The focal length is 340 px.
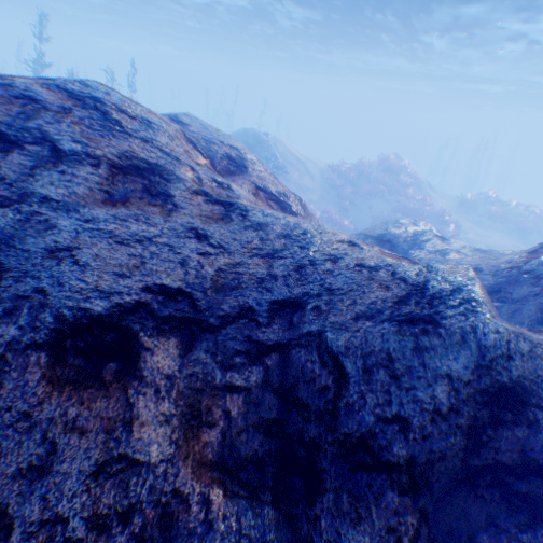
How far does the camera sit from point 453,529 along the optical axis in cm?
334

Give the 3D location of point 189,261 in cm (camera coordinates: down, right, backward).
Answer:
(-10, -80, -347)

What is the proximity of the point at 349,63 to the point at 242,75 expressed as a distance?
130 feet

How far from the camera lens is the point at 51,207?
3.18 meters

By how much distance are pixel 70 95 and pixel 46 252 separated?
228 cm

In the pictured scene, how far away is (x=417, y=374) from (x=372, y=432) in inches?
25.4

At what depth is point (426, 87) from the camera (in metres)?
45.1

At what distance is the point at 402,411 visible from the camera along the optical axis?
113 inches

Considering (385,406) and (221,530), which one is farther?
(385,406)

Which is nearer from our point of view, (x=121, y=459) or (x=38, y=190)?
(x=121, y=459)

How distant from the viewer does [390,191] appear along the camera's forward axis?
903 inches

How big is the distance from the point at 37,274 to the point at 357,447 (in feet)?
9.87

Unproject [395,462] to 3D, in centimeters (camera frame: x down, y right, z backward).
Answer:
(153, 100, -271)

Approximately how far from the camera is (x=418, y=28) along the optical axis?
74.4 feet

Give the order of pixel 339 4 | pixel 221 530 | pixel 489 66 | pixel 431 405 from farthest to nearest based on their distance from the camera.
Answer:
pixel 489 66, pixel 339 4, pixel 431 405, pixel 221 530

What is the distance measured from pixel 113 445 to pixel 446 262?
25.9ft

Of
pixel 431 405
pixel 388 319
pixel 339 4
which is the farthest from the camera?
pixel 339 4

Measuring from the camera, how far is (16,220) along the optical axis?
119 inches

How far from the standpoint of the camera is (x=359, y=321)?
3.38 m

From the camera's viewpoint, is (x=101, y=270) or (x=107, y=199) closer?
(x=101, y=270)

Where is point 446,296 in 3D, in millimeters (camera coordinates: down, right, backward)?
(259, 1792, -3412)

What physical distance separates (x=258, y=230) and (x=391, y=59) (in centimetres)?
3726

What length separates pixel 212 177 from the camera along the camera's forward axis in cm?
463
